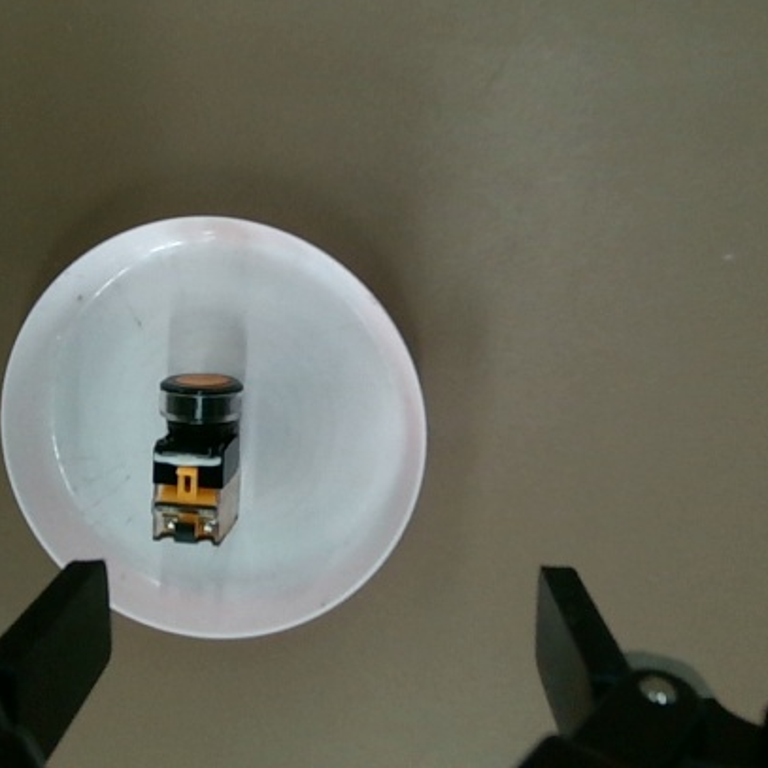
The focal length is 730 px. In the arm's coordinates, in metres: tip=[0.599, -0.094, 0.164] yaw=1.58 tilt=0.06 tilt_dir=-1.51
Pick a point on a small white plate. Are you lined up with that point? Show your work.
Small white plate: at (182, 295)
Going straight down, the gripper lands at: (372, 412)
Offset right in the image ≈ -0.084 m
Offset up in the image ≈ 0.052 m
Image right, in the arm's axes = (cos(yaw), sin(yaw)) = (cos(1.58), sin(1.58)) = (-0.009, 1.000)
Image up, in the arm's axes = (-sin(yaw), cos(yaw)) = (-1.000, -0.009)
Move = offset right · image right + offset up · image up = -0.084 · (-0.009, 1.000) + 0.052 · (-1.000, -0.009) = (-0.051, -0.084) m
New position = tip + move = (0.599, -0.094) + (-0.051, -0.084) = (0.548, -0.178) m
Distance to move = √((-0.051)² + (-0.084)²) = 0.098 m
Lined up (within 0.02 m)? 0.098 ≥ 0.02, so no
